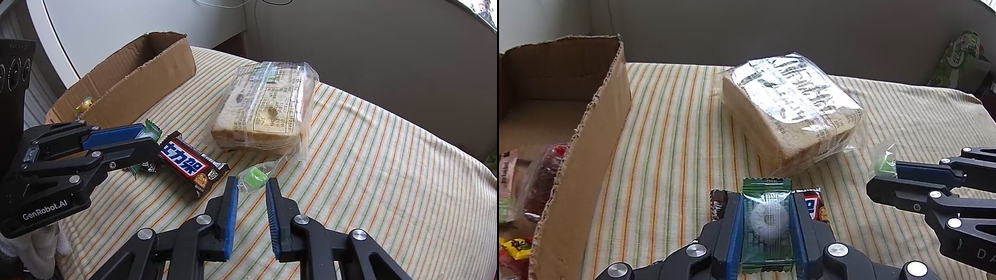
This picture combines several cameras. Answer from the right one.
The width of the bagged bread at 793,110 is 8.6 cm.
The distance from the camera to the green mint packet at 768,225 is 11.1 cm.
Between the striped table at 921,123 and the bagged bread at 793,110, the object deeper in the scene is the striped table.
